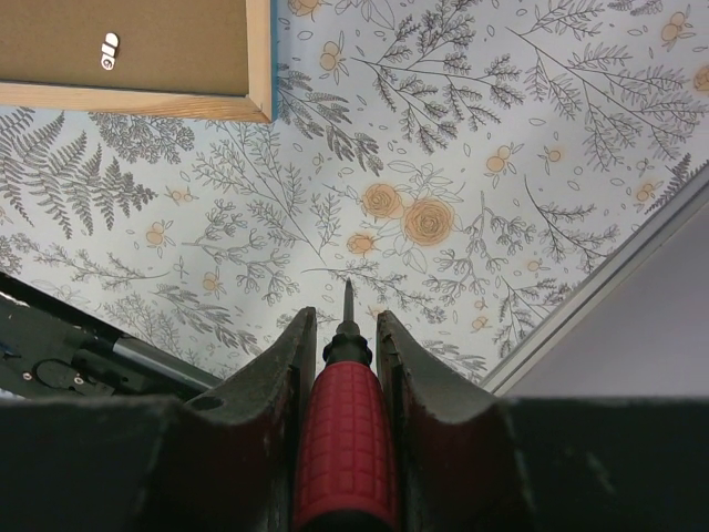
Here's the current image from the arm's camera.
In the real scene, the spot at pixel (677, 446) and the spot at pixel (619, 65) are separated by 33 cm, point to point.
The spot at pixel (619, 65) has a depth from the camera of 29 cm.
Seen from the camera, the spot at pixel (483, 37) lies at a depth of 28 cm.
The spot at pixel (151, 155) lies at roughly 32 cm from the camera.
